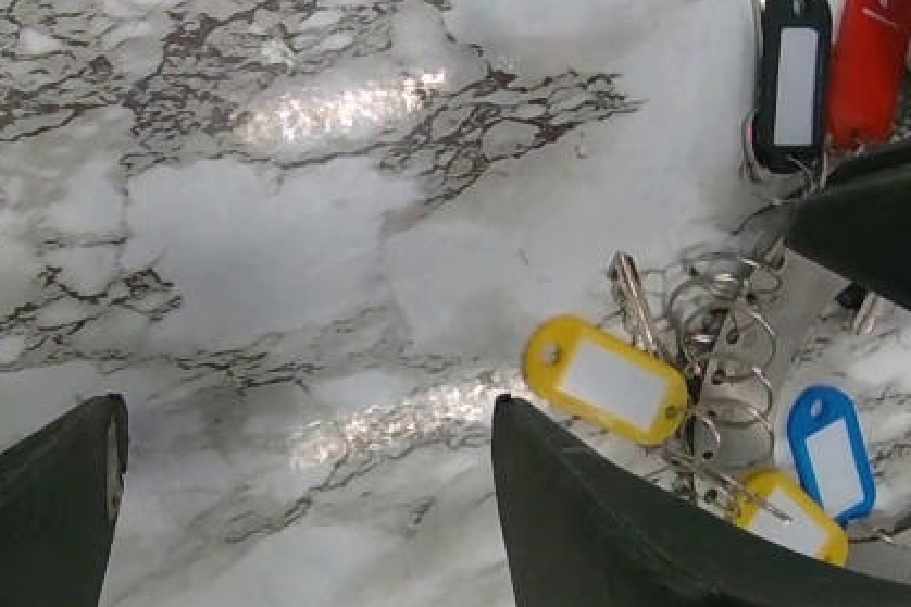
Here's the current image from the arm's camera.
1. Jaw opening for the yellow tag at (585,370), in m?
0.02 m
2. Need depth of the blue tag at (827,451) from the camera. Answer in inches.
10 in
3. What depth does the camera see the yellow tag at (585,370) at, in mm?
216 mm
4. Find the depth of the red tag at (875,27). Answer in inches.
9 in
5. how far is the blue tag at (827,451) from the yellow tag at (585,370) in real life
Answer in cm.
9 cm
